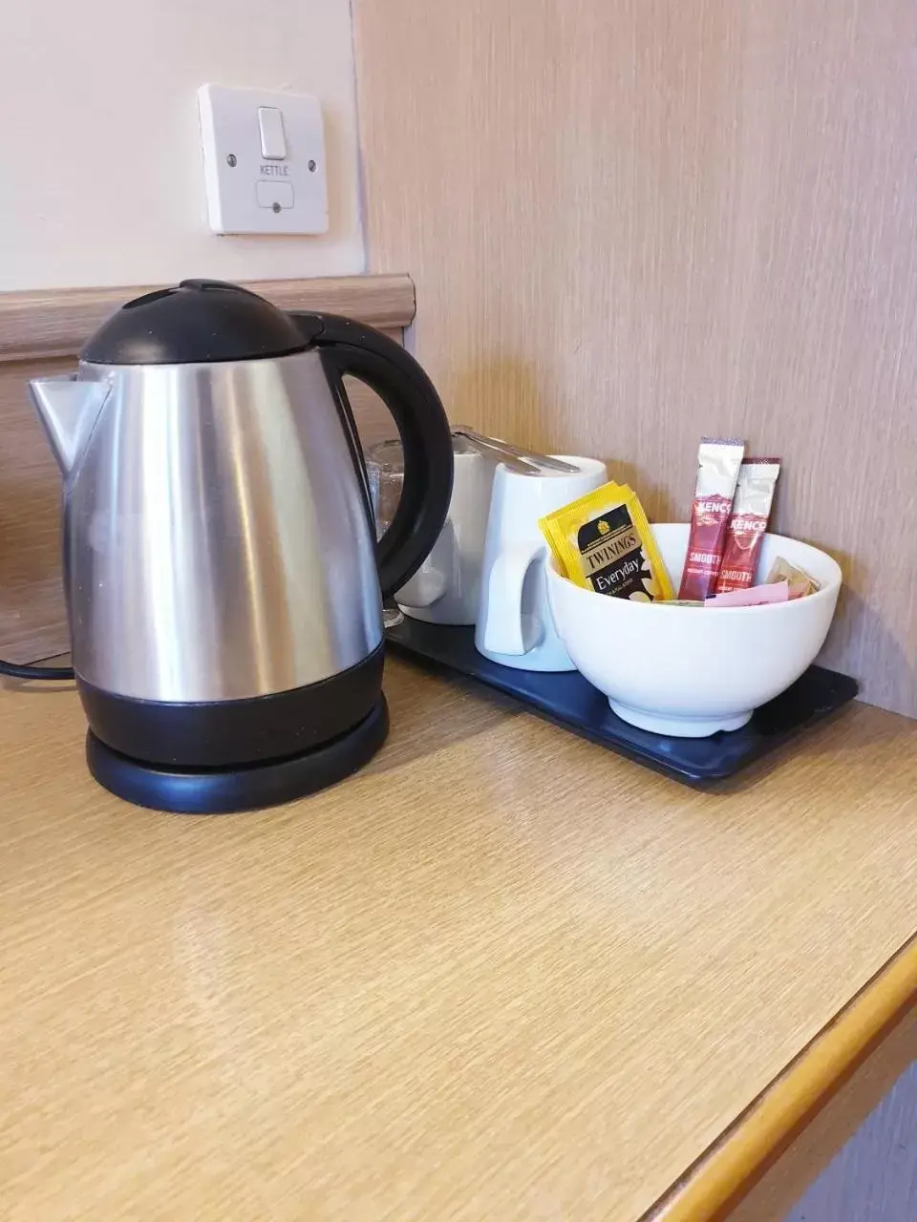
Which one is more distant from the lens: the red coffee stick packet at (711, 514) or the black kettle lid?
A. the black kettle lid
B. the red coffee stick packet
B
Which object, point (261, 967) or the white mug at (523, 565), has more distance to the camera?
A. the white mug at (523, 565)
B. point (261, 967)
A
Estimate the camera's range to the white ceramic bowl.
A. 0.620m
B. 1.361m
A
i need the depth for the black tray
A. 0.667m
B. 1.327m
A
